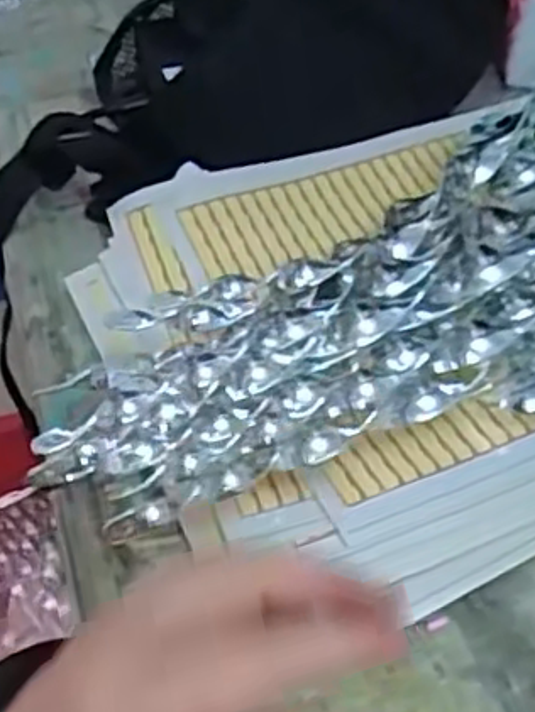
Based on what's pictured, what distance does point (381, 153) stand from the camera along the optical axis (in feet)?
1.799

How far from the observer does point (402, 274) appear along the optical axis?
0.439m

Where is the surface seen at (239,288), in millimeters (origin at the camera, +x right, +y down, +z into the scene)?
(-13, -30, 429)

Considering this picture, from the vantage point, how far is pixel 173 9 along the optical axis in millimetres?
565

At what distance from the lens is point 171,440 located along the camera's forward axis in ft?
1.232

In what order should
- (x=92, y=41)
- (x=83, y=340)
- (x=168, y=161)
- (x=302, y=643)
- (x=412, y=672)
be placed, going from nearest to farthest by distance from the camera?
(x=302, y=643), (x=412, y=672), (x=83, y=340), (x=168, y=161), (x=92, y=41)

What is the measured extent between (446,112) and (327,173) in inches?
3.62

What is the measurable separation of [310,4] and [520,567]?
0.333 m

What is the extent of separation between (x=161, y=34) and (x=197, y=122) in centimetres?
7.4

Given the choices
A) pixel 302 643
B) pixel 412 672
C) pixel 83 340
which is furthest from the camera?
pixel 83 340

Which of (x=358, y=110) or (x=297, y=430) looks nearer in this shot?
(x=297, y=430)

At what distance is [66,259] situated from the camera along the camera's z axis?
0.501 metres

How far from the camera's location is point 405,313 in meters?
0.419

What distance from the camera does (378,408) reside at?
39.5cm

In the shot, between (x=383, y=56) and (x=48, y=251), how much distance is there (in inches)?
8.64

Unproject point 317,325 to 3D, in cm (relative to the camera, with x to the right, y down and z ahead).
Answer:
(2.0, -1.3, 41.0)

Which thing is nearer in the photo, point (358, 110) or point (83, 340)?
point (83, 340)

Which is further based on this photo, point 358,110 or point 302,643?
point 358,110

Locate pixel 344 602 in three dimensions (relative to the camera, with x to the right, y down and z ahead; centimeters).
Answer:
(2.0, 6.6, 26.8)

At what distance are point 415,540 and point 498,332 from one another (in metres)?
0.094

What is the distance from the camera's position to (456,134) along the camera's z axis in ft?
1.847

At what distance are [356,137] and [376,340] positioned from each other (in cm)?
17.7

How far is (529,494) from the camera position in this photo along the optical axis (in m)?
0.407
